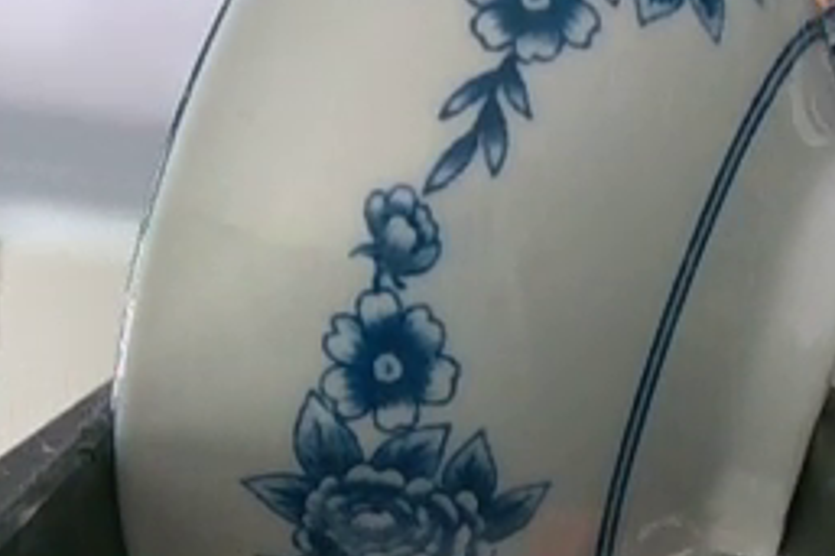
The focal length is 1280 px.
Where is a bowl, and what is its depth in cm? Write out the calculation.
Location: (518, 248)
Edge pixels: (176, 122), (823, 393)
Apparent size = √((823 - 176)² + (393 - 122)²) = 701 px
Physical size ≈ 6.4 cm
Depth = focal length × physical size / apparent size = 1280 × 6.4 / 701 = 11.7 cm
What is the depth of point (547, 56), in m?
0.110
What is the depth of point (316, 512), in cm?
11.2
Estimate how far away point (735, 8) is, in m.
0.119
